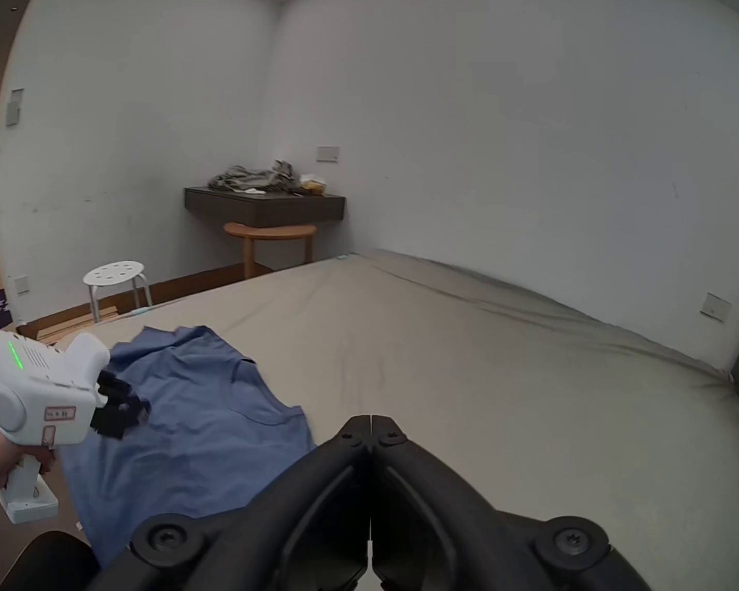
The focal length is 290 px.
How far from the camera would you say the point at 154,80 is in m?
1.201

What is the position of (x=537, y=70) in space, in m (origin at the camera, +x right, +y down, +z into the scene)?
(0.730, -0.987, 0.899)

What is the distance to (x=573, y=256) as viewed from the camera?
1049 millimetres

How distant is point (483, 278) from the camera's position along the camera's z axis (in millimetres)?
1276

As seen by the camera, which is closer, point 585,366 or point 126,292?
point 585,366

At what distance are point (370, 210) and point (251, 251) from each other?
0.709 meters

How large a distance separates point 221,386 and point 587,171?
141.7 centimetres

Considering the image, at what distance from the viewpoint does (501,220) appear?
3.945 ft

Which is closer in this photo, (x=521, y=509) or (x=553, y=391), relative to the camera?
(x=521, y=509)

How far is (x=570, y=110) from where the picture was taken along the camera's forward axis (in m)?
0.884

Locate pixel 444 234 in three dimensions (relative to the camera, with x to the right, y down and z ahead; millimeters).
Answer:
(362, -296, 1381)

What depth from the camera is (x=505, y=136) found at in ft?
3.558

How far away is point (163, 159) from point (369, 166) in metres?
1.369

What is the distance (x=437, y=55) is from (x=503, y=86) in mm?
384

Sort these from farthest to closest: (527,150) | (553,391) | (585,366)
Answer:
1. (527,150)
2. (585,366)
3. (553,391)

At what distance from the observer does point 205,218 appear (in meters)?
1.895

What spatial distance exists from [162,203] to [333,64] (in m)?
1.434

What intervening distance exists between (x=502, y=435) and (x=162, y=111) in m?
2.319

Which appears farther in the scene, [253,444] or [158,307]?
[158,307]

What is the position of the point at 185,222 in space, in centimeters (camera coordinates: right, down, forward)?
(-130.2, -51.4, 178.5)

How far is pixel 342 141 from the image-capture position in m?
1.573

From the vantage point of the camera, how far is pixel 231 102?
1.687 meters

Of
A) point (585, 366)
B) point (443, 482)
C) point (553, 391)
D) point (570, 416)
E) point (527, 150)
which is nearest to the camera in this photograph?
point (443, 482)
